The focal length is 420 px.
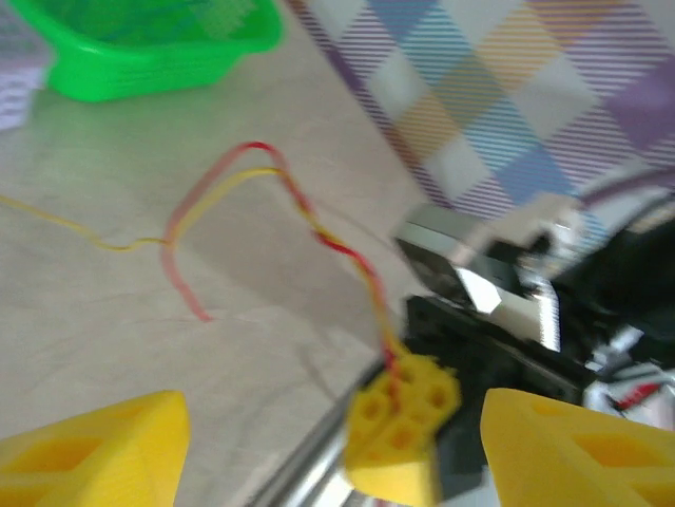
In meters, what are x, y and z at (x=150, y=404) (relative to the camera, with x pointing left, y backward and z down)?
(0.036, -0.082, 0.030)

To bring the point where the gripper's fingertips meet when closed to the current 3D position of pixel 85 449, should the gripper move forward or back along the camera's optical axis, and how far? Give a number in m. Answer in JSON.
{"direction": "back", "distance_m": 0.022}

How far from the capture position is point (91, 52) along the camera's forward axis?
28.6cm

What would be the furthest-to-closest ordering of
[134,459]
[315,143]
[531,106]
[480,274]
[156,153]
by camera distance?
[531,106]
[315,143]
[156,153]
[480,274]
[134,459]

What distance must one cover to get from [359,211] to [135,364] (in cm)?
33.2

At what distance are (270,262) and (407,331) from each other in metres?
0.213

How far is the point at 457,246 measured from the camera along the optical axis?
16.3 centimetres

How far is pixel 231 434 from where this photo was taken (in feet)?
1.060

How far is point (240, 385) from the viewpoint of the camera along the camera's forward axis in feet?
1.133

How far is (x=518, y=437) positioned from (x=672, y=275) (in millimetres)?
158

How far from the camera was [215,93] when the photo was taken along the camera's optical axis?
1.572 ft

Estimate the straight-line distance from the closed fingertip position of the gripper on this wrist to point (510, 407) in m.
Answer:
0.037

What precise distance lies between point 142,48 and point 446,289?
29.0 centimetres

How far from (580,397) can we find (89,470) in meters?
0.177

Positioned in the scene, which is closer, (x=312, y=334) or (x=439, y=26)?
(x=312, y=334)

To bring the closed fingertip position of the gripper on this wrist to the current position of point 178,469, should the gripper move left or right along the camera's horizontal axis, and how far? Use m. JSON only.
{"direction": "left", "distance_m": 0.034}

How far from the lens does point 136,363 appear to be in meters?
0.304

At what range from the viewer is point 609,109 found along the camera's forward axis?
1.832 ft

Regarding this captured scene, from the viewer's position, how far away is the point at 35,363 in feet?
0.879

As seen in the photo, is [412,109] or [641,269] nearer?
[641,269]

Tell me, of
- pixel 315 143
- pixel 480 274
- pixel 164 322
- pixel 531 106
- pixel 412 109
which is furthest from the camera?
pixel 412 109

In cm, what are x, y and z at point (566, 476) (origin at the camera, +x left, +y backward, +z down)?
(-3.6, -6.2, 3.4)

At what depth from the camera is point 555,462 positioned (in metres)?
0.065

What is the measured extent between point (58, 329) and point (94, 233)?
8.0 cm

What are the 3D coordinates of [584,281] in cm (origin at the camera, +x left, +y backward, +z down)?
(-13.5, -21.9, 1.4)

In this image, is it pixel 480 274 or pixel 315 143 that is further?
pixel 315 143

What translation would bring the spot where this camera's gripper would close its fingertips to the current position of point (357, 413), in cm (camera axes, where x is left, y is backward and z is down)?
(-1.1, -10.1, 3.9)
